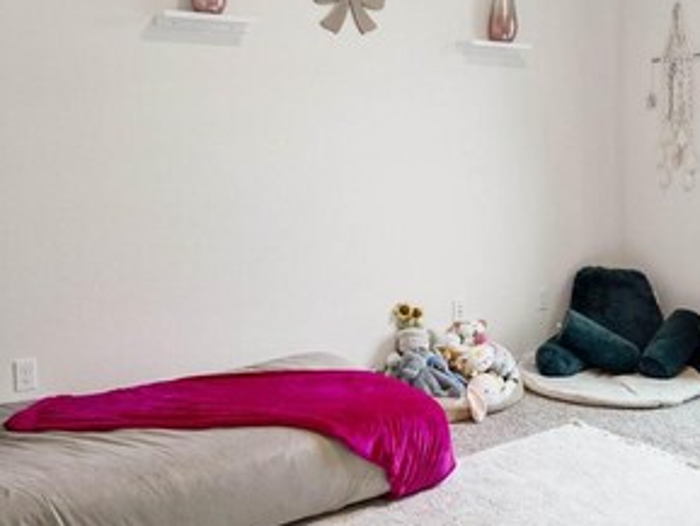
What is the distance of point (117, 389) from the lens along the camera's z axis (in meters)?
3.17

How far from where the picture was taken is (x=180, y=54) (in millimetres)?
3163

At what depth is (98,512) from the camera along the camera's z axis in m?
2.23

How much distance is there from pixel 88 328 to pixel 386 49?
1.77m

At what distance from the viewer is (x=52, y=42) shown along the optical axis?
2923 mm

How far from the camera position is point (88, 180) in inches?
120

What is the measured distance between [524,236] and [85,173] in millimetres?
2256

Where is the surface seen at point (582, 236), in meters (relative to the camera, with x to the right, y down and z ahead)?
(1.31, -0.16, 4.42)

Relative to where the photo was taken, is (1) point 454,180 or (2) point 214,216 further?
(1) point 454,180

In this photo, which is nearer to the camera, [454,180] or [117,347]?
[117,347]

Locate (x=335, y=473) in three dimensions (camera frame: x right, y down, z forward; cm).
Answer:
(-4, 64, 259)

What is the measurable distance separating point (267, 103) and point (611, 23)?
2.21 m

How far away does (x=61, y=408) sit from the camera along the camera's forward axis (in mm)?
2774

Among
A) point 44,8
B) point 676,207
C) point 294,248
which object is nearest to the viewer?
point 44,8

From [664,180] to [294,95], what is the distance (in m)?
2.15

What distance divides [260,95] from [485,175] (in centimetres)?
130

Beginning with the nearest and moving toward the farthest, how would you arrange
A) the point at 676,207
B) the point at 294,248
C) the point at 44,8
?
the point at 44,8, the point at 294,248, the point at 676,207

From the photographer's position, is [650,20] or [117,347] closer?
[117,347]

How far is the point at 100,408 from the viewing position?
2.77m

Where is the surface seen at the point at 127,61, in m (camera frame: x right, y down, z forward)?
(-0.87, -0.80, 3.07)

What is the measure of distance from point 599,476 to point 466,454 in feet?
1.63

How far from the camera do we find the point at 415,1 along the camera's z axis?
3687mm

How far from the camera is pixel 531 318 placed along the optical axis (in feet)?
14.0
